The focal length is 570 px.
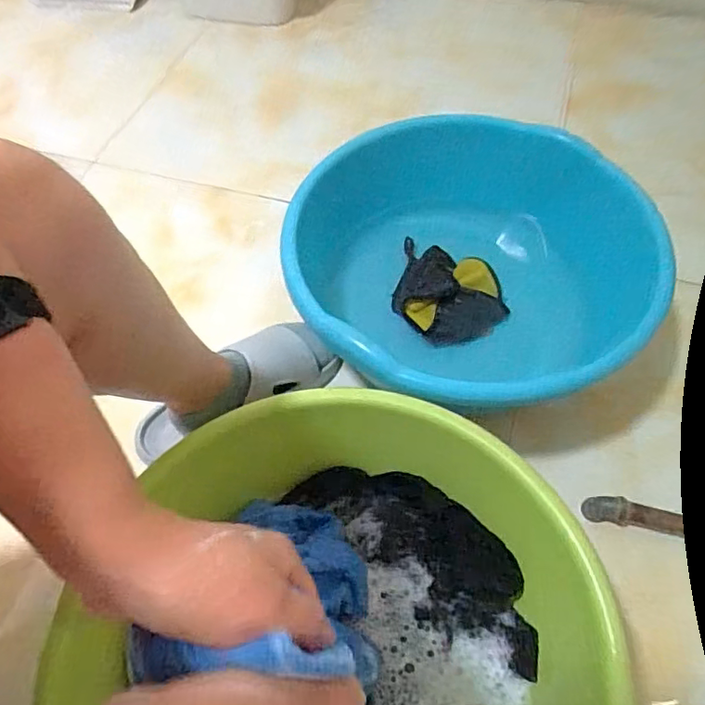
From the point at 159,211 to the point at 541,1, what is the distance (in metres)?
1.02

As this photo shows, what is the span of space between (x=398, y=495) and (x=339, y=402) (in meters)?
0.14

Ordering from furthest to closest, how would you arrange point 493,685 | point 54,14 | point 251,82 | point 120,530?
1. point 54,14
2. point 251,82
3. point 493,685
4. point 120,530

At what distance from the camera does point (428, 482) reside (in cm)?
62.0

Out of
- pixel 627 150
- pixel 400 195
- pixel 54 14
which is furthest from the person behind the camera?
pixel 54 14

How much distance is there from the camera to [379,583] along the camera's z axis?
0.61 metres

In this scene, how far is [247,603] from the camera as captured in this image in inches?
9.40

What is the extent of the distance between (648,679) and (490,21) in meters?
1.36

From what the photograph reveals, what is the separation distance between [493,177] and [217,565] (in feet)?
2.35

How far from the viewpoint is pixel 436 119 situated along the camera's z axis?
812 mm

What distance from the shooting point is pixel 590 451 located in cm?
70.4

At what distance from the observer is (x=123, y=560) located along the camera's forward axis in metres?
0.23

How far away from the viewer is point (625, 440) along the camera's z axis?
27.41 inches

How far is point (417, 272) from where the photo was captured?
2.708 ft

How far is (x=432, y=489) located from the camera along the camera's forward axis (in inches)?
24.38

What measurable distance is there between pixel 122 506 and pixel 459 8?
147.3 centimetres

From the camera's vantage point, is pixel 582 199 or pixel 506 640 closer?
pixel 506 640

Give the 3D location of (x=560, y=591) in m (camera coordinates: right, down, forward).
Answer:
(0.191, 0.219, 0.524)

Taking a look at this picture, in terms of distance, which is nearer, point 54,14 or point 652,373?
point 652,373

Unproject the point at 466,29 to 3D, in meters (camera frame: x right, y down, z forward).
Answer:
(0.274, -0.778, 1.377)

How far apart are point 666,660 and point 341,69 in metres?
1.18

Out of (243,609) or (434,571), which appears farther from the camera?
(434,571)

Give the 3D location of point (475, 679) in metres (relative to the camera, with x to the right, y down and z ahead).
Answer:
(0.120, 0.319, 0.558)
